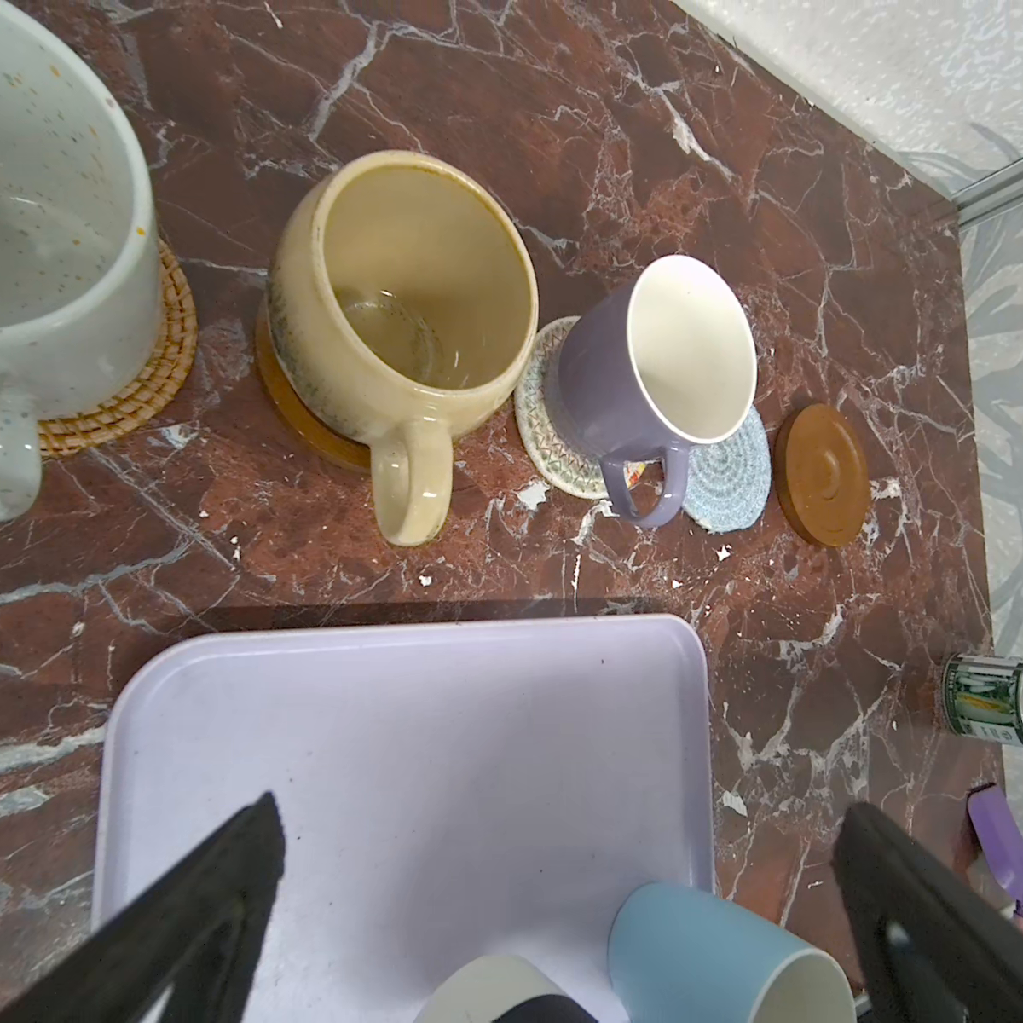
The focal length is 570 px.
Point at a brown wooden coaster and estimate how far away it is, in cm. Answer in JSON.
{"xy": [824, 492], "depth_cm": 46.7}
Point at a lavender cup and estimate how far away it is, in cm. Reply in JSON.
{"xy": [625, 374], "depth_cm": 26.5}
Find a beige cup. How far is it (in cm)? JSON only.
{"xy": [403, 286], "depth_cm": 27.5}
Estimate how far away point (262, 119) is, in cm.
27.4
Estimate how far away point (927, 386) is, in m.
0.59
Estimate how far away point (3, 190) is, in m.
0.20
